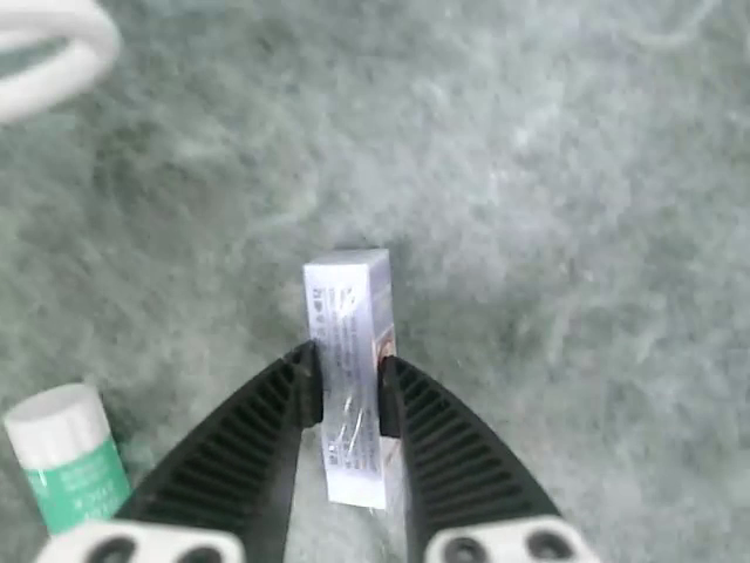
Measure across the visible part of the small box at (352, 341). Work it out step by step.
Actual span ~ 6.2 cm
Opposite edges: (345, 250), (366, 507)
Span in the image = sqrt((366 - 345)**2 + (507 - 250)**2) = 258 px
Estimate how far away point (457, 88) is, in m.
0.123
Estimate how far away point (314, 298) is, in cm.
11.8
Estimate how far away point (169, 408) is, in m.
0.137
